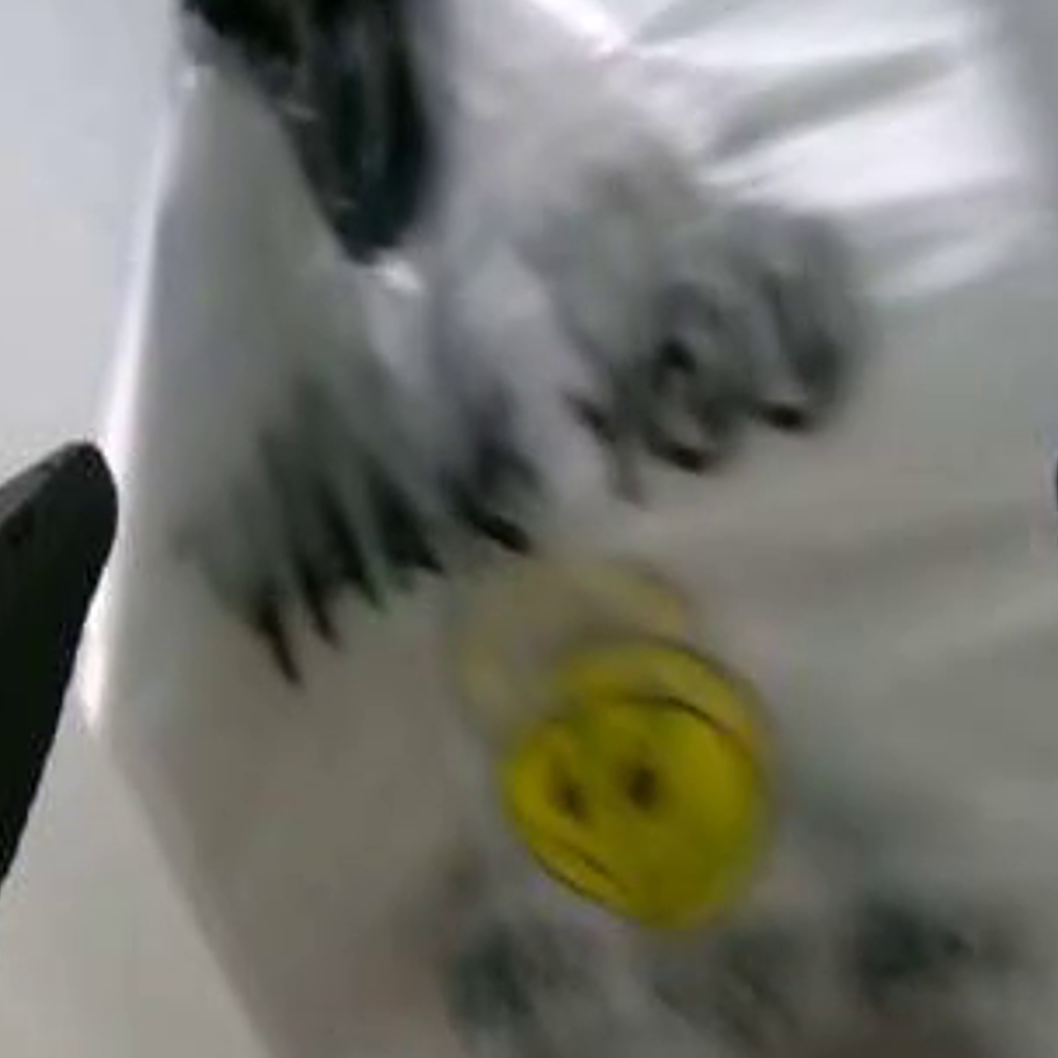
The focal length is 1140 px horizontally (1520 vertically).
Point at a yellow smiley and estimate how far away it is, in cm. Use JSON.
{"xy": [638, 770], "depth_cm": 34.6}
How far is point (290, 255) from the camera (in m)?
0.360
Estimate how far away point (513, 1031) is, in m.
0.415
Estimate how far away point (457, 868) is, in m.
0.407
